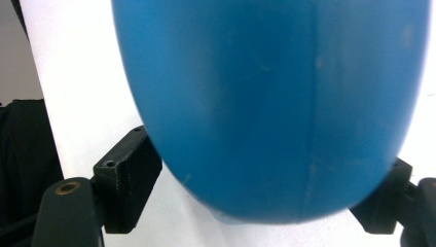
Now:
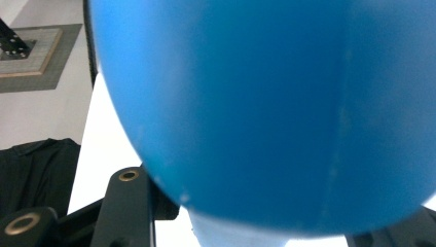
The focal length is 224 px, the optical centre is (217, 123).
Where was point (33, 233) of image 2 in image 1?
on the gripper
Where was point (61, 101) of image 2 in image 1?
out of view
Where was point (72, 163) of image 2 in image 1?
[33, 116]
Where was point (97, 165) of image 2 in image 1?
[66, 76]
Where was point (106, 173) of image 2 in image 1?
[82, 80]
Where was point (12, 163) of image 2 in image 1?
out of view
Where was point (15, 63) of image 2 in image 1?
out of view
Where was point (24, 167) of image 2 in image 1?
out of view
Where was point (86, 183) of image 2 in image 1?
[62, 96]
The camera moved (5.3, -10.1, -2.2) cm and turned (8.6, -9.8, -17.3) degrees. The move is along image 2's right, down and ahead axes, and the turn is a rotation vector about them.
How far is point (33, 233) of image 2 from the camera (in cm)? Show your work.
Same point in image 1: it moves with the camera, so can't triangulate
Estimated depth ≈ 5.8 cm
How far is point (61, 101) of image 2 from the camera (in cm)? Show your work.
Same point in image 1: out of view, so can't triangulate
Estimated depth ≈ 121.2 cm
